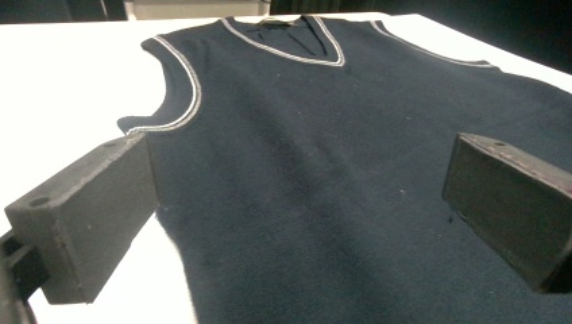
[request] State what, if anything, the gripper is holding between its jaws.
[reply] The gripper's jaws are open and aren't holding anything.
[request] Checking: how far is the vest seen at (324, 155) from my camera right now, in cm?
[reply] 22.0 centimeters
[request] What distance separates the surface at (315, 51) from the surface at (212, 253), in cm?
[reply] 31.3 centimeters
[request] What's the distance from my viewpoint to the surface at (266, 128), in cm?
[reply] 23.4 centimeters
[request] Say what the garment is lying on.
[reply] On a white surface.
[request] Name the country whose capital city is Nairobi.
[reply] Nairobi is the capital of Kenya.
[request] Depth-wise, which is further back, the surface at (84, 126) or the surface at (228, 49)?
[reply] the surface at (228, 49)
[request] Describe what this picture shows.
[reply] A dark navy sleeveless V-neck garment with pale striped trim is spread out flat on a white surface, with two dark gripper jaws in the foreground.
